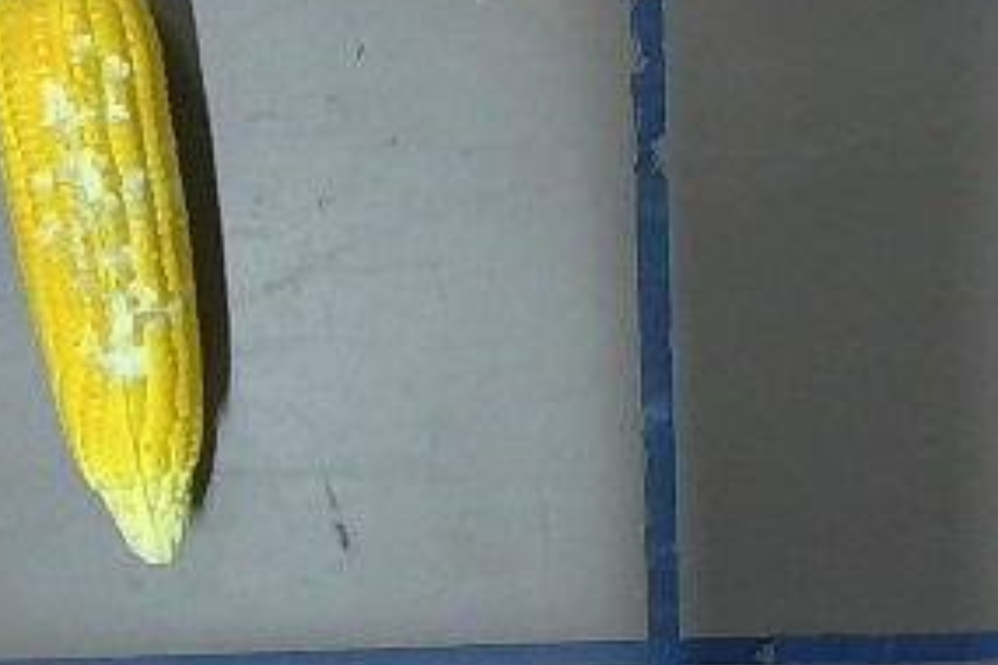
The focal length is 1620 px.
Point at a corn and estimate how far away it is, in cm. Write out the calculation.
Position in the image: (68, 36)
Opposite edges: (25, 278), (188, 250)
Size in the image = sqrt((188 - 25)**2 + (278 - 250)**2) = 165 px
Physical size ~ 4.6 cm
Depth = focal length * physical size / size in the image = 1620 * 4.6 / 165 = 45.2 cm
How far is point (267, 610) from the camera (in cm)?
52.3
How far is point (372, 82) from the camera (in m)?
0.490
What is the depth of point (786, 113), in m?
0.488
